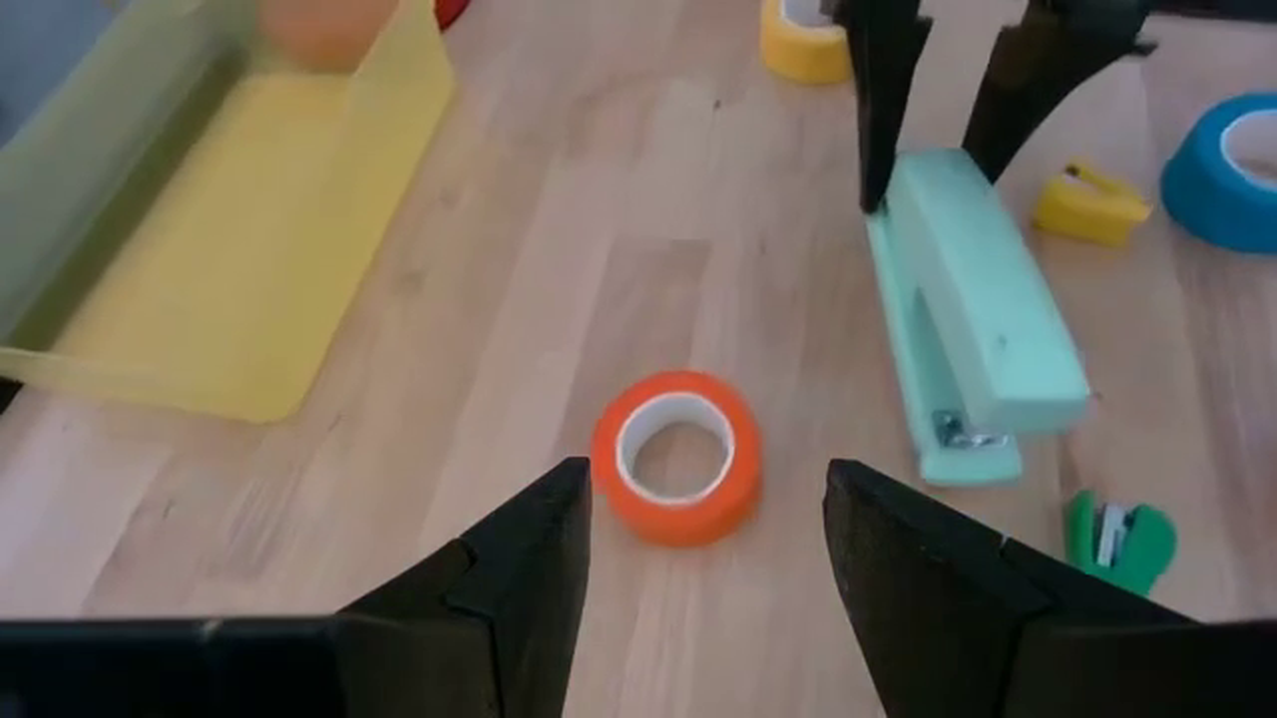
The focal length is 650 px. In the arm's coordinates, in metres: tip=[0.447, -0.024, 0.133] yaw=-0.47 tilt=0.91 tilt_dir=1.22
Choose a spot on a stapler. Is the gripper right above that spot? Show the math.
Stapler: at (990, 377)
Where the gripper would land: (730, 622)
Gap right in the picture ≈ 0.075 m
Gap up in the picture ≈ 0.046 m
Picture right, in the arm's axes = (cos(yaw), sin(yaw)) = (cos(-0.47), sin(-0.47)) = (0.892, -0.453)
Picture up, in the arm's axes = (-sin(yaw), cos(yaw)) = (0.453, 0.892)
Move = gap right × picture right + gap up × picture up = 0.075 × (0.892, -0.453) + 0.046 × (0.453, 0.892) = (0.088, 0.007) m
Target = tip + move = (0.447, -0.024) + (0.088, 0.007) = (0.535, -0.017) m
Length of the move = √(0.088² + 0.007²) = 0.088 m
Lined up (within 0.02 m)? 0.088 ≥ 0.02, so no
